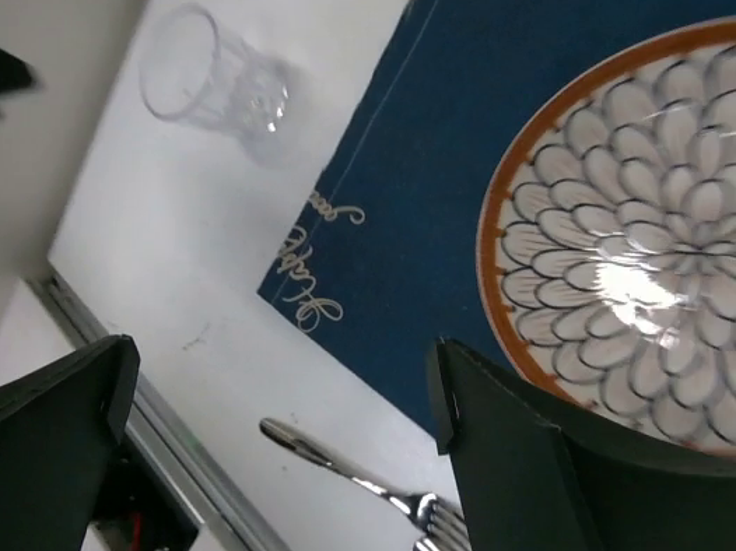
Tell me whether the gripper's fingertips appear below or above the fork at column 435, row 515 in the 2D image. In the 2D image, the gripper's fingertips are above the fork at column 435, row 515.
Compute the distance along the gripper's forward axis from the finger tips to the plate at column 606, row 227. Roughly 13.2 centimetres.
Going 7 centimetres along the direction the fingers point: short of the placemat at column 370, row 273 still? yes
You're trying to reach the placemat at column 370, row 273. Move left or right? For the placemat at column 370, row 273, it's right.
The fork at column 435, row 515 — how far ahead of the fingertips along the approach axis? I'd say 2.9 centimetres.
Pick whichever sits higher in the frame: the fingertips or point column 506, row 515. The fingertips are higher in the frame.
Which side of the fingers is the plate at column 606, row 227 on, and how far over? Close to 17.1 centimetres right.
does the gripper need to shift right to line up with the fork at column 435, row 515 yes
